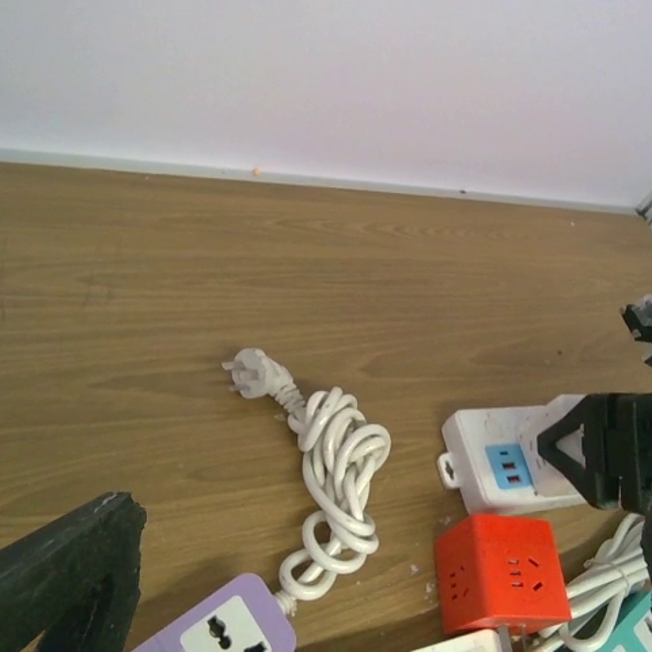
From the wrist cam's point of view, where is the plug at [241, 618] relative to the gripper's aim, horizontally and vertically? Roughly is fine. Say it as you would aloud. Left seventy-six millimetres; down one hundred seventy-seven millimetres
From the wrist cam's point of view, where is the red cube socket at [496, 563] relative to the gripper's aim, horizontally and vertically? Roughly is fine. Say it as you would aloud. Right sixty-three millimetres; down one hundred eighty-five millimetres
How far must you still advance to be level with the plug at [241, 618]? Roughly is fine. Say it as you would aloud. One hundred nine millimetres
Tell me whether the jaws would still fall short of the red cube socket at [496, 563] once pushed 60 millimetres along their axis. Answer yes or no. Yes
